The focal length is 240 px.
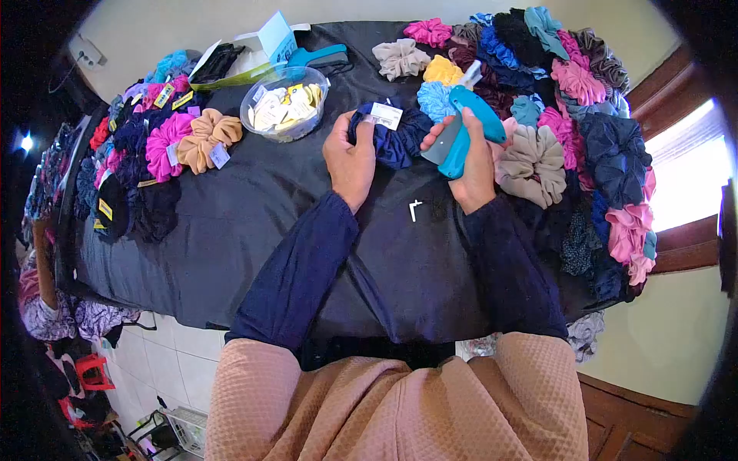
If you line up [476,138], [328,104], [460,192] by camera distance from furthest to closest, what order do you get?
[328,104]
[460,192]
[476,138]

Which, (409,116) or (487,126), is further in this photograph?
(409,116)

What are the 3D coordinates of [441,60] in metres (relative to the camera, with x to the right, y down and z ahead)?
(0.124, -0.335, 0.340)

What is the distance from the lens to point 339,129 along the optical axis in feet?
0.91

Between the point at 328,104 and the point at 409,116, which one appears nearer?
the point at 409,116

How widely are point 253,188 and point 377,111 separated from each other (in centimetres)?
21.8

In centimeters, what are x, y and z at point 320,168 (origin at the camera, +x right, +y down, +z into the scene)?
(-8.2, -10.3, 33.7)

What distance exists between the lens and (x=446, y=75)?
341 millimetres

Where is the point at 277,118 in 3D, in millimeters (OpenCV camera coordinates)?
(-155, -188, 316)

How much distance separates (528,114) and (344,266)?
15.32 inches

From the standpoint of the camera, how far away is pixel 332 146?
0.905ft

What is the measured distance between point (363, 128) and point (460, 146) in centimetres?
13.3

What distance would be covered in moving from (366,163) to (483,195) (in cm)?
15.4

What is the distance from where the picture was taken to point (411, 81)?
392 mm

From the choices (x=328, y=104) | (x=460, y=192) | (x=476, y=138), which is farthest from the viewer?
(x=328, y=104)

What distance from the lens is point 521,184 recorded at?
283 mm

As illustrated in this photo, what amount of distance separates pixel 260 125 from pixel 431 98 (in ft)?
0.93

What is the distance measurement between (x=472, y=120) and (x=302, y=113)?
0.810 feet

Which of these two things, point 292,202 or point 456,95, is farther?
point 292,202

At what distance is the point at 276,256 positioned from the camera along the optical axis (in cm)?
28.7

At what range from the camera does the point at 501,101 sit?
1.148 ft

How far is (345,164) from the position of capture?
27.3 cm

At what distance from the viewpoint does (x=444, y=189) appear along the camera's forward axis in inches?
13.45
